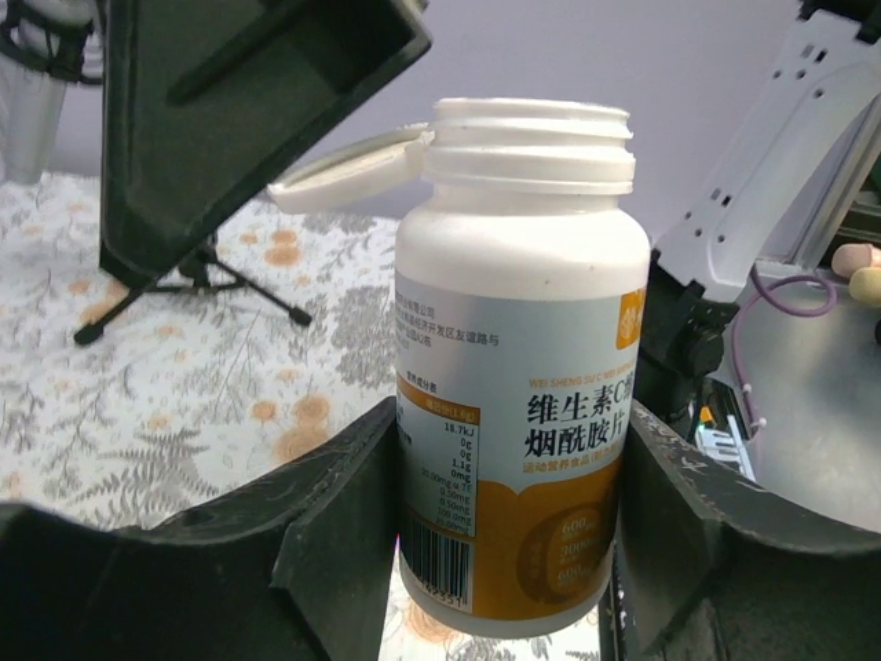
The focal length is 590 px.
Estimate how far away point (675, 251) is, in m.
0.453
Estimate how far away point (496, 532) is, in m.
0.112
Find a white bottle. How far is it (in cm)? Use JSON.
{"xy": [521, 244], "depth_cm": 9.7}
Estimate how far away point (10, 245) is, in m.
0.622
